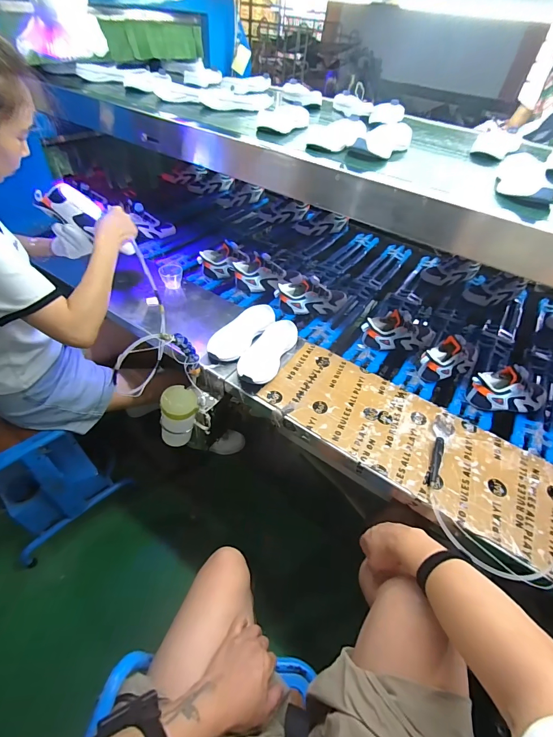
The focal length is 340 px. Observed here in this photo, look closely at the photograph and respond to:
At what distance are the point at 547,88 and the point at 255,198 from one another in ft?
3.168

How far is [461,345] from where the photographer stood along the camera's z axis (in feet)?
2.590

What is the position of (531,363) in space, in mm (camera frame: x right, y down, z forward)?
(692, -15, 921)

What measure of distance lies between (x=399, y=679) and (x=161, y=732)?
0.887 ft

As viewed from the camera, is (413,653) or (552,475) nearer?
(413,653)

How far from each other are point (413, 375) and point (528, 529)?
1.234 feet

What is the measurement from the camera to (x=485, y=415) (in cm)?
77.3

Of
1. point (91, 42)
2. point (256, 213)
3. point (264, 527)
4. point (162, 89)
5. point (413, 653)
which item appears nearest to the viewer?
point (413, 653)

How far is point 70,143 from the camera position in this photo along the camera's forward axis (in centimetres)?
96.7

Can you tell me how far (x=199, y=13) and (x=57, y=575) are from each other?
1.721 meters

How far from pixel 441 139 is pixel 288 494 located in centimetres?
111.9

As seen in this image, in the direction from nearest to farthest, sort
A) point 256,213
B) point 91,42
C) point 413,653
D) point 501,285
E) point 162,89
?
point 413,653 → point 91,42 → point 162,89 → point 501,285 → point 256,213

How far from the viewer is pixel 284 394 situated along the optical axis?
726mm

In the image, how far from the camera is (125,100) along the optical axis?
865 mm

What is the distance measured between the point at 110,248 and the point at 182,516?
2.828 feet

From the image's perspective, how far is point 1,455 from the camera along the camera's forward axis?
767mm

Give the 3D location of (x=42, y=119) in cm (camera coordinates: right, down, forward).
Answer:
(-60.7, -64.5, 88.0)

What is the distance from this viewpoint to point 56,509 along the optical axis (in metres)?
0.989

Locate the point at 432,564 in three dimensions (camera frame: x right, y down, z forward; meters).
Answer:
(0.198, 0.248, 0.430)

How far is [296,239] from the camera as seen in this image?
4.245 ft

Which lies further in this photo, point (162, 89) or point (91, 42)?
point (162, 89)

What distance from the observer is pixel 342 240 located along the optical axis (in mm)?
1273
